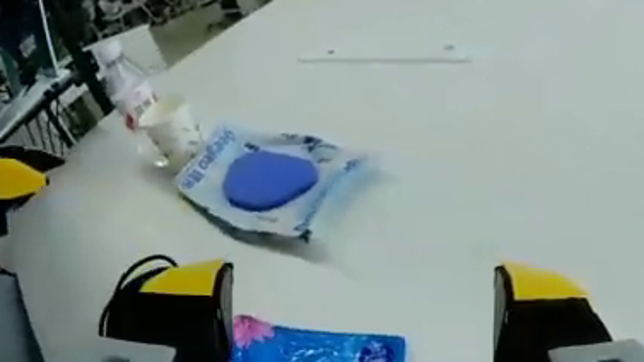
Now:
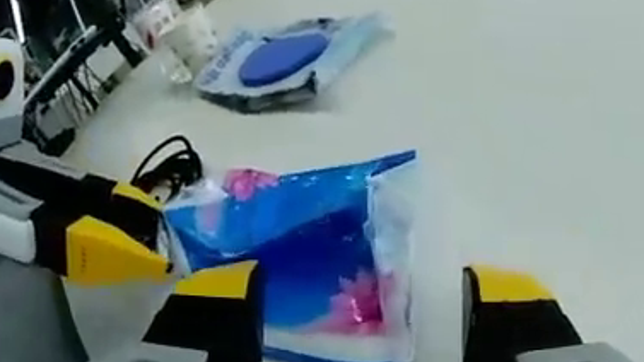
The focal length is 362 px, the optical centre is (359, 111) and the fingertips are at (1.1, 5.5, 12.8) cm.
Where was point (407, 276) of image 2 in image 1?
out of view
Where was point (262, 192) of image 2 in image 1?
[259, 343]
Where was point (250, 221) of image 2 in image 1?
out of view
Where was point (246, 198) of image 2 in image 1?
[245, 347]
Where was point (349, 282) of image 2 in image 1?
out of view
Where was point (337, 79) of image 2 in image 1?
[329, 225]
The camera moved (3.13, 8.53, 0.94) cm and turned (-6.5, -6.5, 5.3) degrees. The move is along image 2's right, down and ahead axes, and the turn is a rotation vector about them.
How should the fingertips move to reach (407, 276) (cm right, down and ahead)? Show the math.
Same point in image 1: out of view, so can't triangulate
Depth by eye ~ 13.2 cm
Right of the camera ~ 1.9 cm
Down from the camera ~ 6.5 cm
From the fingertips = (right, down, depth) - fingertips = (1.9, 6.5, 13.2) - (1.1, 5.5, 12.8) = (0.8, 1.0, 0.4) cm
Between the fingers? yes
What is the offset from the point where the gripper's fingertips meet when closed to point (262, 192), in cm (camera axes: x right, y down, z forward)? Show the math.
Same point in image 1: (259, 343)
Lens distortion: too large to triangulate
Depth by eye ~ 19.5 cm
Right of the camera ~ -5.5 cm
Down from the camera ~ 4.5 cm
From the fingertips = (right, down, depth) - fingertips = (-5.5, 4.5, 19.5) - (1.1, 5.5, 12.8) = (-6.6, -1.0, 6.7) cm
Between the fingers? no
